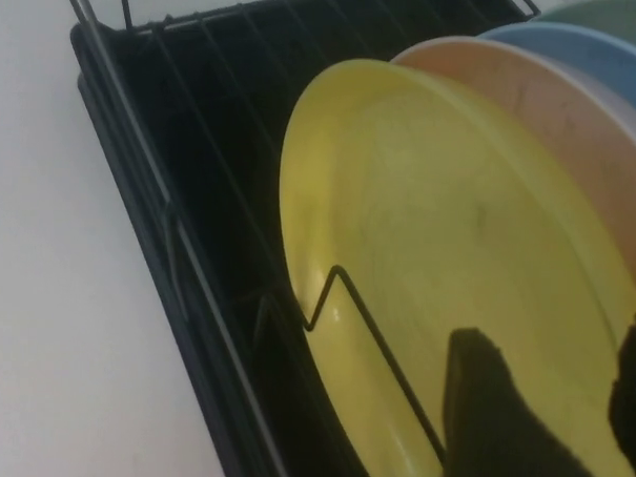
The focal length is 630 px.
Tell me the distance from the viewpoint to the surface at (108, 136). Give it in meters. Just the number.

0.370

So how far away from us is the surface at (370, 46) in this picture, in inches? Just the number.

16.3

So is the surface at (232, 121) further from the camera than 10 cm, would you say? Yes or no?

yes

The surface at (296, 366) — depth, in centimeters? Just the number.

29.4

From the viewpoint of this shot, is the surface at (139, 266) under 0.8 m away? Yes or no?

yes

